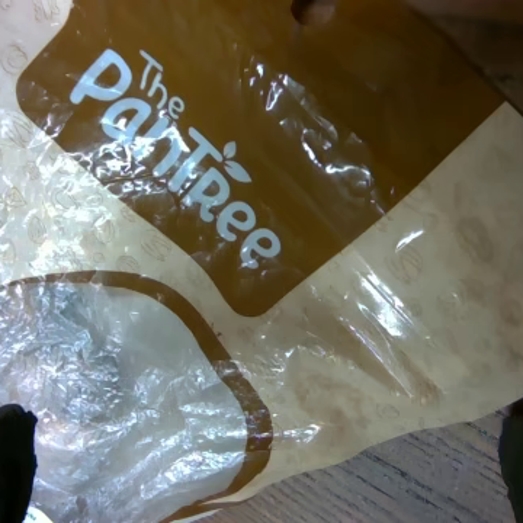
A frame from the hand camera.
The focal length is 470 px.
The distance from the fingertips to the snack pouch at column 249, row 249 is four centimetres.
